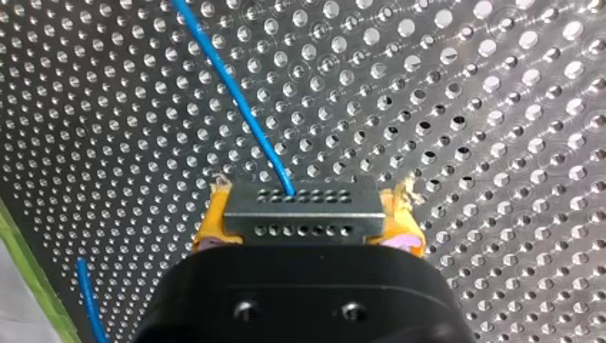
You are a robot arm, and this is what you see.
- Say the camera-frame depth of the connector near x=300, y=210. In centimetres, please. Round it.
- Depth: 12cm.
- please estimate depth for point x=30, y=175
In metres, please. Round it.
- Somewhere near 0.42m.
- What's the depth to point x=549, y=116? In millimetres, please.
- The depth is 234mm.
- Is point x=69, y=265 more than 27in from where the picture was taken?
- No
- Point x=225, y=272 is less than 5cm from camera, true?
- No
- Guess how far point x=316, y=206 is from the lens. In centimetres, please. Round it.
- 12cm, roughly.
